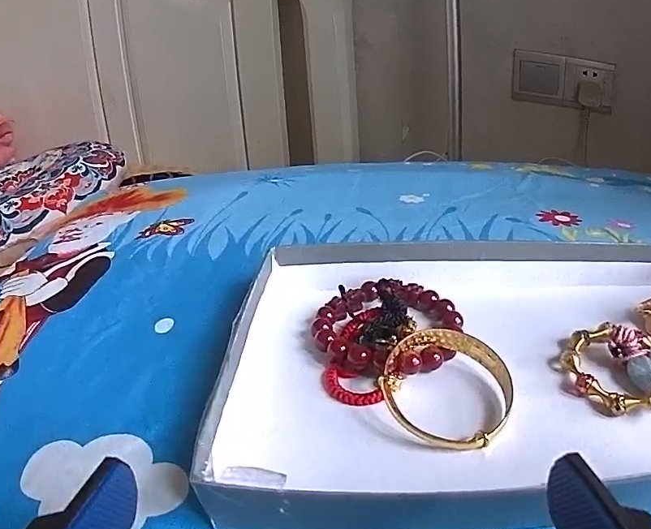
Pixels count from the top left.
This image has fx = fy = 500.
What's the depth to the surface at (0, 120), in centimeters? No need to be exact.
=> Roughly 97 centimeters from the viewpoint.
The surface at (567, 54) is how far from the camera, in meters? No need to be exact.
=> Close to 0.71 meters.
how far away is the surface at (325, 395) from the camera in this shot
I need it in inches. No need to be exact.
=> Roughly 9 inches from the viewpoint.
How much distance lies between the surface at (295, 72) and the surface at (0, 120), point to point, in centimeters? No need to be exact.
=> About 73 centimeters apart.
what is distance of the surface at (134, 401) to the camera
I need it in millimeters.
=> 238 millimeters.
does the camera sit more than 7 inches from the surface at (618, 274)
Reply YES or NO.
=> YES.
